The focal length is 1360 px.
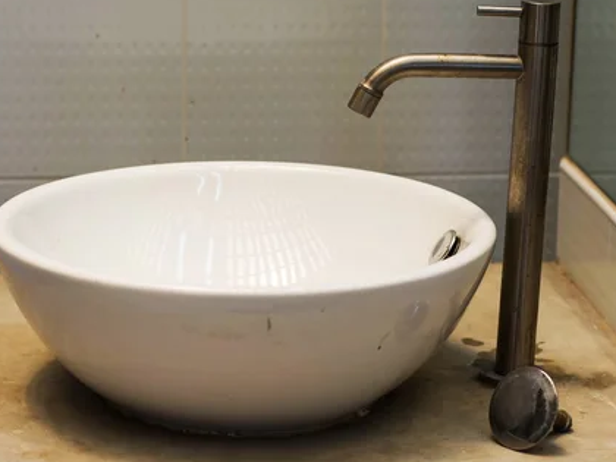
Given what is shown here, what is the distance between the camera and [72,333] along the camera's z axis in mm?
1095

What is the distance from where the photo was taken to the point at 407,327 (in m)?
1.09

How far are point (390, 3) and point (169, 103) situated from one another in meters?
0.28

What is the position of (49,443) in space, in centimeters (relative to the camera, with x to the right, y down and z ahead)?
(-22, 18, 114)

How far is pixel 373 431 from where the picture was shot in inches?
46.4

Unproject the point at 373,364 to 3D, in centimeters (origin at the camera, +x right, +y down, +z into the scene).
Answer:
(5, 11, 110)

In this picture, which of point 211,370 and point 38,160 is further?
point 38,160

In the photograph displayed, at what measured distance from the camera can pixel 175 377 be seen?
1.08 m

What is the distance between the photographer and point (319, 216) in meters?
1.39

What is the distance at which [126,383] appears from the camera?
3.62ft

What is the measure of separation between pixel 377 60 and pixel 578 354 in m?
0.44

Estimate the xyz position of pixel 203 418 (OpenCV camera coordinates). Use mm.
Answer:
(-87, 156, 1127)

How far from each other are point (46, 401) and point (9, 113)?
0.47 m

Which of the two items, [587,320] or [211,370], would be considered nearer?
[211,370]

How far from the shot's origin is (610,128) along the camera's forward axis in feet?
4.98

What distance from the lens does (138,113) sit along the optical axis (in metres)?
1.59

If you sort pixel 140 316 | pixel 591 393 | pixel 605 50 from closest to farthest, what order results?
pixel 140 316 → pixel 591 393 → pixel 605 50

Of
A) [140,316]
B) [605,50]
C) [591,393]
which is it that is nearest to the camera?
[140,316]

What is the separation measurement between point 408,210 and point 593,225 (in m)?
0.30

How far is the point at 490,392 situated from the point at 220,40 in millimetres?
554

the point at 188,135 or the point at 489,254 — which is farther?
the point at 188,135

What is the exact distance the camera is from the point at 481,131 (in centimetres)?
164

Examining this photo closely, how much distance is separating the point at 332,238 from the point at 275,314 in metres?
0.36
